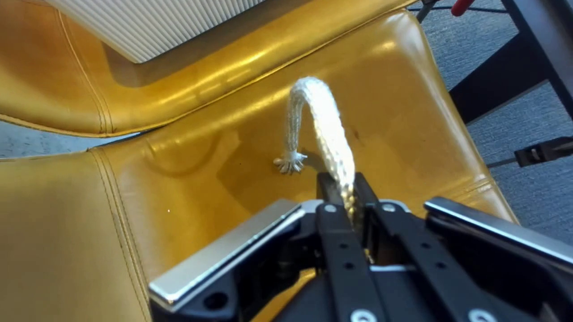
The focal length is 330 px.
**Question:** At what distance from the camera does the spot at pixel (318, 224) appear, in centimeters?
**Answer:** about 11.6 centimeters

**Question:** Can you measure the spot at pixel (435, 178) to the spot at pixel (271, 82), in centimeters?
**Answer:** about 21.7 centimeters

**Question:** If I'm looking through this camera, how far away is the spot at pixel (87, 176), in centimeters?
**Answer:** about 33.6 centimeters

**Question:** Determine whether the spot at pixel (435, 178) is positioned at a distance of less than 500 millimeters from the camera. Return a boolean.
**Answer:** true

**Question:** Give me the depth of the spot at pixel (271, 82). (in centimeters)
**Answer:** about 38.9 centimeters

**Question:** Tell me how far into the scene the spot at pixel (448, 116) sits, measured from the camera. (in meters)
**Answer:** about 0.379 meters

